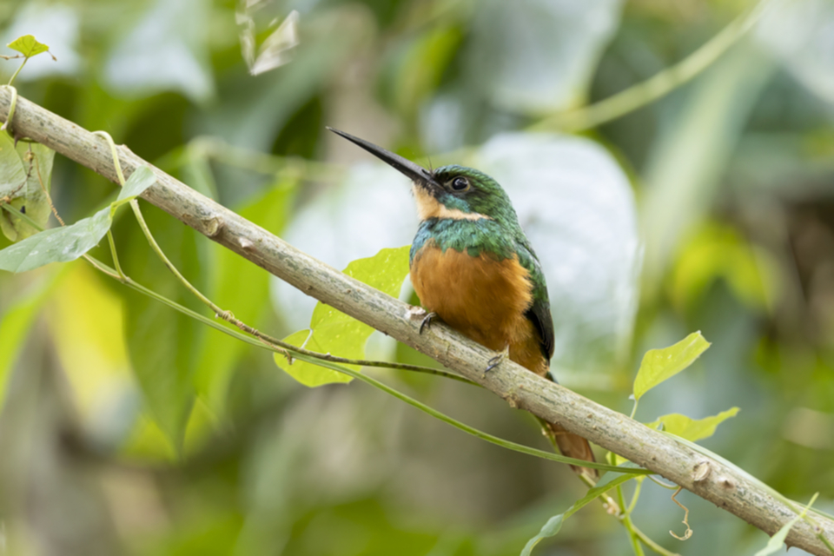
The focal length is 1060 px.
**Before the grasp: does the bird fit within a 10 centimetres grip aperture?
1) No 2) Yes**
2)

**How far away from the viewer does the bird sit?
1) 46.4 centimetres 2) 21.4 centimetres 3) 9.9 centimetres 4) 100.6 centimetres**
1)

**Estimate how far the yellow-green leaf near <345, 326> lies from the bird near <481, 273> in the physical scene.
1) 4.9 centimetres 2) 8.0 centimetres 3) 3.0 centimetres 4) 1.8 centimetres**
2)

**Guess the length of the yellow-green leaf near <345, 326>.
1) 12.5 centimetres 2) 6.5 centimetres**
2)

